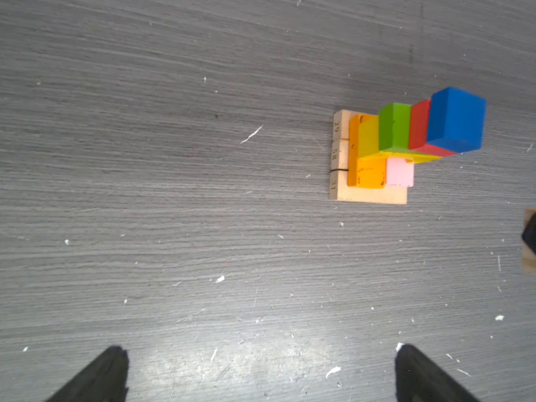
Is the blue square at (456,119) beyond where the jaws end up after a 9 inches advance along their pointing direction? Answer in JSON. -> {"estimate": false}
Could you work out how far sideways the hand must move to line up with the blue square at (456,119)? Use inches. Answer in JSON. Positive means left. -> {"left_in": -4.8}
